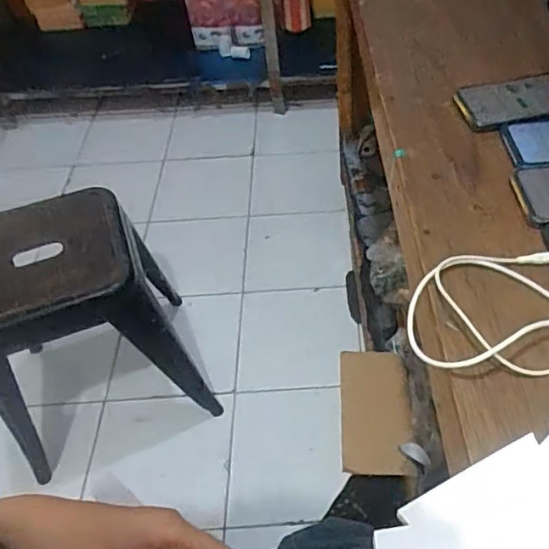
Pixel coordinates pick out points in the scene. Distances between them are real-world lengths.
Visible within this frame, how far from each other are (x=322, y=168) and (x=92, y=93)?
771 millimetres

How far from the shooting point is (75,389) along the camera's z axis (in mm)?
1283

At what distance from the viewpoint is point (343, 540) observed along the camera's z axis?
0.520 meters

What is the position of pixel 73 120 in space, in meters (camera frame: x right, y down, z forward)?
(-0.643, -0.500, 1.910)

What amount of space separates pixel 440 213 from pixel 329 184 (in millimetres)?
1160

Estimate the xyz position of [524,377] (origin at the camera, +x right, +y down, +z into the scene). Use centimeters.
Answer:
(18.7, 7.7, 40.2)

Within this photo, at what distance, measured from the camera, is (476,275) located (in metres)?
0.469

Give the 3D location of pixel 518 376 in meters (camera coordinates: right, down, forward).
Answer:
(0.183, 0.077, 0.403)

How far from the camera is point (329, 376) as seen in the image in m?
1.277

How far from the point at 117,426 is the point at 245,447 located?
0.269 metres

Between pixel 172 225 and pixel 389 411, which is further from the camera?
pixel 172 225

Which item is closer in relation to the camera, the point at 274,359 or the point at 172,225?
the point at 274,359

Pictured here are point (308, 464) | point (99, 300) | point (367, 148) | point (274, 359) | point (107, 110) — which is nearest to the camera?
point (99, 300)

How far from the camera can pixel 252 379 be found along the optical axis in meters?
1.300

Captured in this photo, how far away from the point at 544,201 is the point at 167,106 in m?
1.625

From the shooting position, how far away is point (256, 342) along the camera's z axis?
1370mm

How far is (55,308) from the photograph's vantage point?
0.957 metres

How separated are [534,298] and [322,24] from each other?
69.44 inches

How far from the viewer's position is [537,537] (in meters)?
0.334

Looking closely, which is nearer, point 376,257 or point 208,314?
point 376,257

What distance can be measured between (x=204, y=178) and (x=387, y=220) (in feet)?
2.388

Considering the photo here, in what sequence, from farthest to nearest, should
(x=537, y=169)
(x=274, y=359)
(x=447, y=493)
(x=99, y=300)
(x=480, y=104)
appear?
(x=274, y=359) → (x=99, y=300) → (x=480, y=104) → (x=537, y=169) → (x=447, y=493)

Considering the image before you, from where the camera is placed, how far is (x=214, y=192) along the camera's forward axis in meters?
1.871
